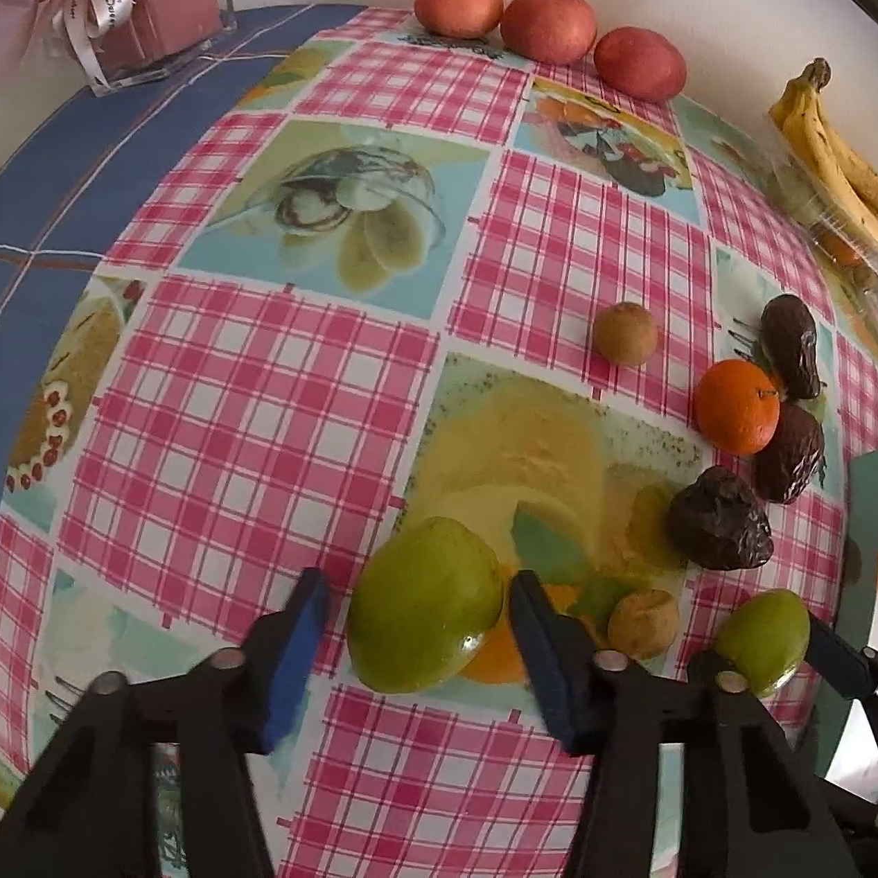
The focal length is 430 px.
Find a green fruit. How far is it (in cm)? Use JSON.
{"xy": [428, 594], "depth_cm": 9.7}
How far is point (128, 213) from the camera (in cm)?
15.5
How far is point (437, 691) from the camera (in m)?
0.123
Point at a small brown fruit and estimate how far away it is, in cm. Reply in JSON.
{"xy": [624, 332], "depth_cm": 13.3}
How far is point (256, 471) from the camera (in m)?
0.134
